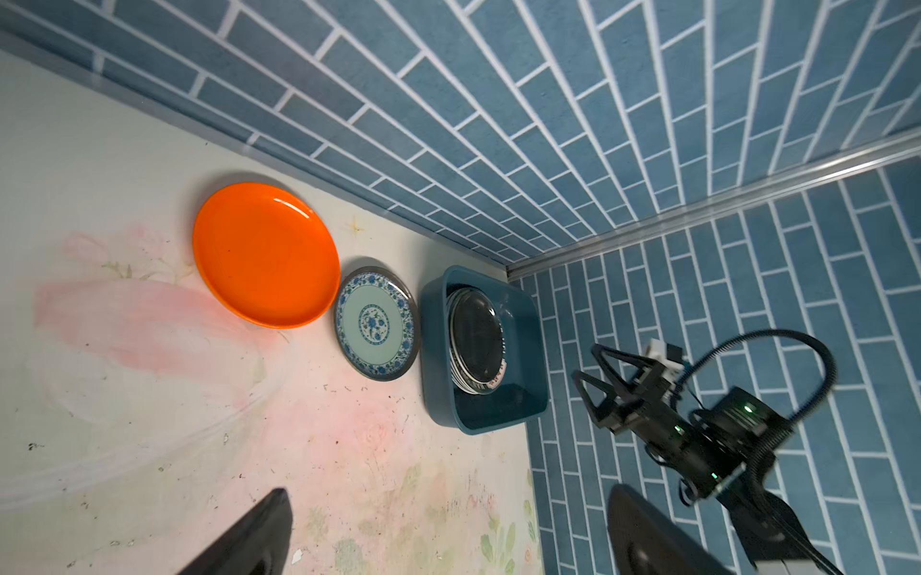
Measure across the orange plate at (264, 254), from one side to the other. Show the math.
Physical span ≈ 14.1 cm
Edge pixels: (220, 301), (312, 209)
Span in pixels = sqrt((312 - 220)^2 + (301 - 209)^2) = 130 px
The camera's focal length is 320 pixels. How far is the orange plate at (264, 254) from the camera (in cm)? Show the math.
Depth = focal length * physical span / span in pixels = 320 * 14.1 / 130 = 34.7 cm
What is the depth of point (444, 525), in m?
0.495
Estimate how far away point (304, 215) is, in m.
0.383
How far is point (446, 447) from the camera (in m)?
0.529
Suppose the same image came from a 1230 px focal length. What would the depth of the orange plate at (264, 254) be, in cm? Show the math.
Depth = focal length * physical span / span in pixels = 1230 * 14.1 / 130 = 133.4 cm
